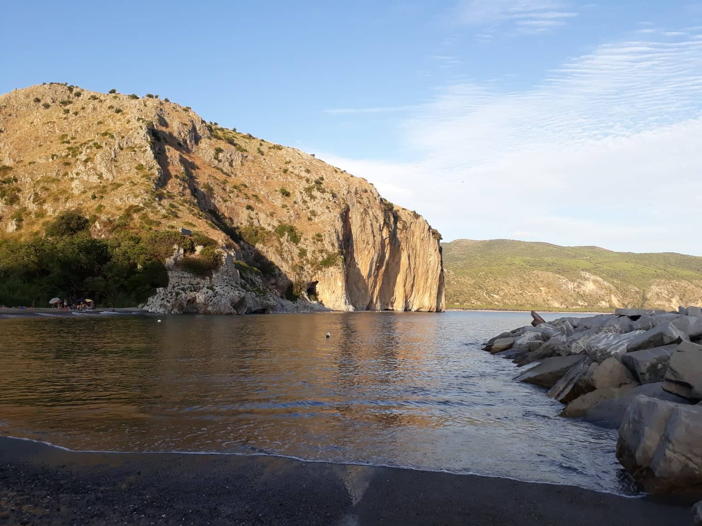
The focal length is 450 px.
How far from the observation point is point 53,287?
185 feet

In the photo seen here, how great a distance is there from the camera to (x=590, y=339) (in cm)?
1728

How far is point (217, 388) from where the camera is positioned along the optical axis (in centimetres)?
1341

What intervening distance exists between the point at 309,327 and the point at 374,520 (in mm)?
36372

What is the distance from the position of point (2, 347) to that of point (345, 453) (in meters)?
20.5

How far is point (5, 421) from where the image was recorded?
364 inches

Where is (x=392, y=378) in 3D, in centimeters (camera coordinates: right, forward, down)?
(151, 1641, 420)

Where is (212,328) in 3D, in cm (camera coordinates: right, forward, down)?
(-1108, 3600, 524)

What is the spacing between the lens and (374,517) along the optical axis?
567 cm

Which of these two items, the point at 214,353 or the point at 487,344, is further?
the point at 487,344

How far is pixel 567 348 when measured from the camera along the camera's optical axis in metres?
18.6

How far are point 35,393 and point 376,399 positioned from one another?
9110 mm

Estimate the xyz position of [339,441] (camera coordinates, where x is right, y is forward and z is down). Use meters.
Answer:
(-0.22, 8.79, 3.47)

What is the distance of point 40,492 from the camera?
19.6 feet

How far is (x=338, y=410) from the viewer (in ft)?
37.2

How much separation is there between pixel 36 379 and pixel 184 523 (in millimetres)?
11378

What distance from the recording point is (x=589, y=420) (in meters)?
11.2

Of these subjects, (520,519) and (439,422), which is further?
(439,422)

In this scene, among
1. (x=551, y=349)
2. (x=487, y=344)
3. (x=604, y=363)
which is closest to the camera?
(x=604, y=363)

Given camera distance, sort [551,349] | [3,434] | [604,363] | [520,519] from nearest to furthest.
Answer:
[520,519] → [3,434] → [604,363] → [551,349]

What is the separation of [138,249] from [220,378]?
53248 mm

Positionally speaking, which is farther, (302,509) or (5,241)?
(5,241)

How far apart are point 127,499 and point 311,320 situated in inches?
1928
